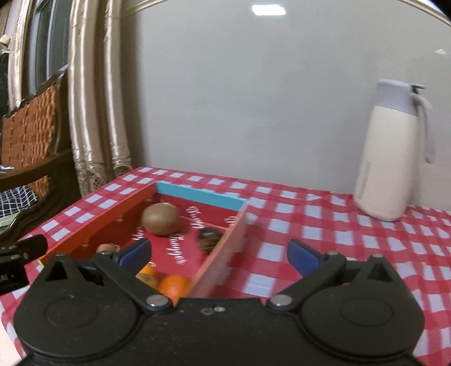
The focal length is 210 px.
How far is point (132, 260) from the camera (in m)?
0.10
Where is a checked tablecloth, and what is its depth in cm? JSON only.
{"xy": [310, 225], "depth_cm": 32.6}
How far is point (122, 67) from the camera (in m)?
0.55
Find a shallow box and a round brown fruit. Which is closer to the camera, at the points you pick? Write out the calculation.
Shallow box: at (98, 225), depth ≈ 24.7 cm
Round brown fruit: at (160, 219), depth ≈ 29.0 cm
Comparison: 24.7 < 29.0
Closer to the camera: shallow box
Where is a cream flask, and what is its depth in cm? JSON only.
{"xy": [389, 158], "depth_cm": 27.6}
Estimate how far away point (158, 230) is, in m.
0.29
